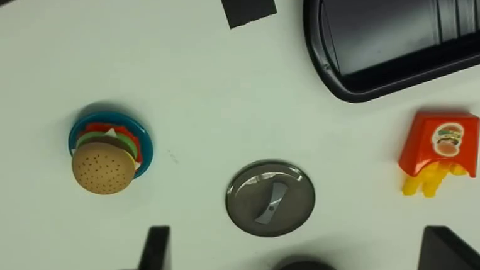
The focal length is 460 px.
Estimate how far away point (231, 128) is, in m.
0.538
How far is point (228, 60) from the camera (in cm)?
49.8
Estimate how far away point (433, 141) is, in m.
0.510
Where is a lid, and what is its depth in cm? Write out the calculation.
Pixel: (272, 192)
Endpoints: (226, 198), (314, 198)
Apparent size = 314 - 226 = 88 px
Physical size ≈ 11.2 cm
Depth = focal length * physical size / apparent size = 460 * 11.2 / 88 = 58.5 cm
